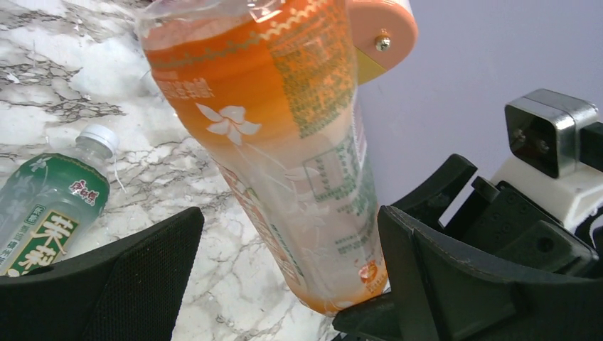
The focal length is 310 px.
Query: If the gripper traveled in a straight line from the camera to each object, which trip would be longer, the label at (x=49, y=237) or the orange bottle at (x=252, y=60)?
Result: the label
Query: Would pushing the label at (x=49, y=237) to the left, as seen from the camera, move it toward the orange bottle at (x=252, y=60)?
Result: no
Query: To tow the label at (x=49, y=237) farther from the orange bottle at (x=252, y=60), which way should the robot drag it, left or right?
Result: left
Query: If you set aside whichever of the orange bottle at (x=252, y=60) and the label at (x=49, y=237) is farther from the camera, is the orange bottle at (x=252, y=60) what remains?
Result: yes
